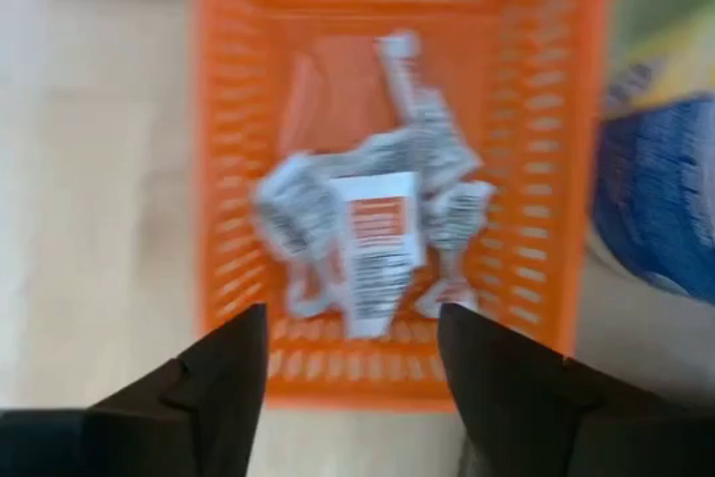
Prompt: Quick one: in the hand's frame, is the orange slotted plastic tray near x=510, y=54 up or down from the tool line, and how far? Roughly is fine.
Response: up by 3 in

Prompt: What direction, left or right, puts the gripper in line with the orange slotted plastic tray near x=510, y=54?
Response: right

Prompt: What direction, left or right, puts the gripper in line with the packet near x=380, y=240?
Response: right

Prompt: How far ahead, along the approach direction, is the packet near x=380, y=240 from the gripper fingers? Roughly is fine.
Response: 2 in

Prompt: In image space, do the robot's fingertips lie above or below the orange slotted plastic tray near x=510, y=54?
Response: below

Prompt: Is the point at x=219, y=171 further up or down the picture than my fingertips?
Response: up

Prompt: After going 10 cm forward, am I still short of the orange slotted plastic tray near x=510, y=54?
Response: nope

